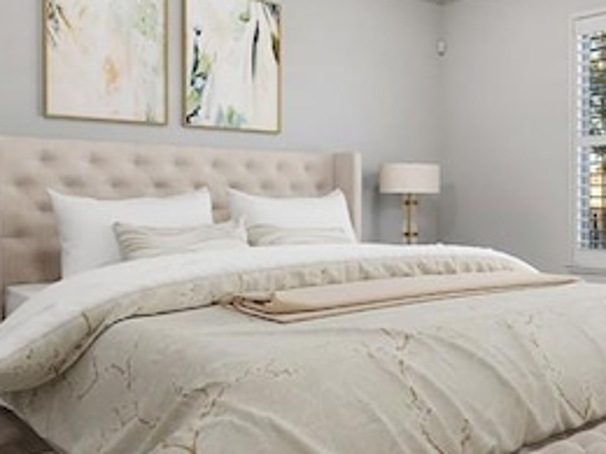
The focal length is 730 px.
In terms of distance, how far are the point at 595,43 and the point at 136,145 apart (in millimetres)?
2857

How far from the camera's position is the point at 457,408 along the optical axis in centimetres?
182

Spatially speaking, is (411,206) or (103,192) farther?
(411,206)

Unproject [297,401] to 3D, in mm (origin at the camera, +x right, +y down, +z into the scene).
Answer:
(-3, 391, 1674)

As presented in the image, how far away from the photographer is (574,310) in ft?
7.53

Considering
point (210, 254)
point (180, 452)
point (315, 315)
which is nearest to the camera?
point (180, 452)

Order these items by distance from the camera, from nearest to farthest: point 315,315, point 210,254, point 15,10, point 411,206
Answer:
point 315,315
point 210,254
point 15,10
point 411,206

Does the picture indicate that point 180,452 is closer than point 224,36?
Yes

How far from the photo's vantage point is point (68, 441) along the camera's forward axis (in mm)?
2322

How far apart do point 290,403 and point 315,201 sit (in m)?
2.78

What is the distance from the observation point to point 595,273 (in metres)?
4.42

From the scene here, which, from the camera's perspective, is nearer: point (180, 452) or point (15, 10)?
point (180, 452)

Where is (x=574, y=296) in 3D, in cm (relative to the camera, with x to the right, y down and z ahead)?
(97, 25, 247)

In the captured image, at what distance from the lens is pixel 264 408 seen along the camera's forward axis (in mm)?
1653

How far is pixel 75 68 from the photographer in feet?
13.5

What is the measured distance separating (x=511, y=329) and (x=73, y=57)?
9.74 ft

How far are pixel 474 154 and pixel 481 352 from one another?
357 centimetres

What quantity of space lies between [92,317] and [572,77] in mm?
3440

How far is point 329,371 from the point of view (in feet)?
5.77

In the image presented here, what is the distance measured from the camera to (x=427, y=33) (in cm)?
552

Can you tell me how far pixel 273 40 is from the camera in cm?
476

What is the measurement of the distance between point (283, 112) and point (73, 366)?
2720 millimetres

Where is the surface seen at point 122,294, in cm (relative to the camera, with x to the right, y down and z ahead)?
(-54, 21, 243)
